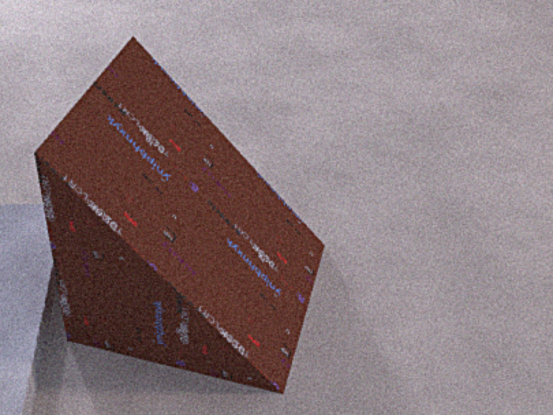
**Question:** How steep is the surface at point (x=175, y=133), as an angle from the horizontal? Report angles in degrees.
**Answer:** around 46°

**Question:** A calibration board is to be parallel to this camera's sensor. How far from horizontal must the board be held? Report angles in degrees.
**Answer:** around 51°

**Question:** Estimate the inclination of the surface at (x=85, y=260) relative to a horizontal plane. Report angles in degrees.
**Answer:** around 90°

